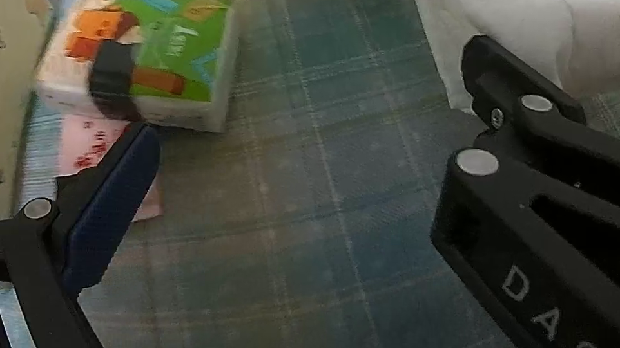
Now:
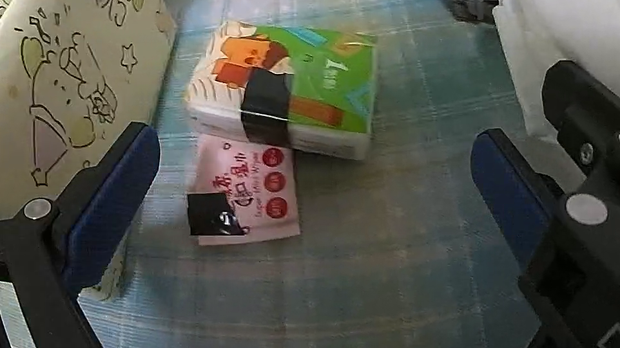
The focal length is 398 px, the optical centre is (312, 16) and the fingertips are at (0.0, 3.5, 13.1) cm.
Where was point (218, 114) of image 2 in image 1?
[68, 90]
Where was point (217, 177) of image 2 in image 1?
[79, 158]
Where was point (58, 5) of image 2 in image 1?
out of view
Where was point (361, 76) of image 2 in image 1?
[211, 41]
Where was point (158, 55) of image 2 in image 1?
[30, 37]
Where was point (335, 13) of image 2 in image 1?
out of view
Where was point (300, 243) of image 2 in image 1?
[163, 225]
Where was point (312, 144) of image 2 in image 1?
[162, 116]
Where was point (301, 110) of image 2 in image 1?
[144, 80]
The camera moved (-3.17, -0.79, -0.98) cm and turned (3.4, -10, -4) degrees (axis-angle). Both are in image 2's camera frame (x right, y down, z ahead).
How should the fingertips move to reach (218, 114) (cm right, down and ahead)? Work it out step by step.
In image 1: (68, 90)
Lens distortion: too large to triangulate
Estimated depth ≈ 14.1 cm
Right of the camera ≈ -3.5 cm
Down from the camera ≈ 3.6 cm
From the fingertips = (right, down, depth) - fingertips = (-3.5, 3.6, 14.1) - (0.0, 3.5, 13.1) = (-3.5, 0.1, 1.0) cm
Would the fingertips close on that exact spot? maybe
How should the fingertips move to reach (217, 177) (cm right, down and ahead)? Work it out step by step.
In image 1: (79, 158)
Lens distortion: too large to triangulate
Estimated depth ≈ 14.6 cm
Right of the camera ≈ -3.8 cm
Down from the camera ≈ 6.5 cm
From the fingertips = (right, down, depth) - fingertips = (-3.8, 6.5, 14.6) - (0.0, 3.5, 13.1) = (-3.8, 3.0, 1.5) cm
Would the fingertips close on that exact spot? no
